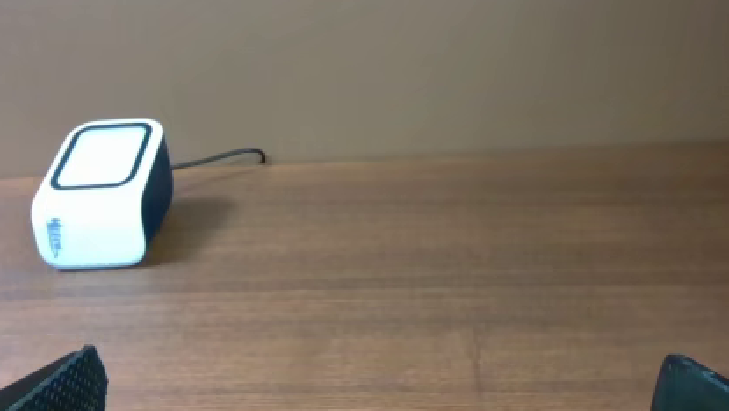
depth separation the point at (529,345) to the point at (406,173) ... 23.6 centimetres
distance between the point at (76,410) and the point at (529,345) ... 32.0 centimetres
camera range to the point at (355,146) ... 63.8 centimetres
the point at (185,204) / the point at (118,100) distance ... 15.0 centimetres
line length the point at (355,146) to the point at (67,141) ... 28.5 centimetres
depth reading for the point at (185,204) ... 57.1 centimetres
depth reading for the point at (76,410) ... 9.0 centimetres
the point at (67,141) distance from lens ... 51.1 centimetres
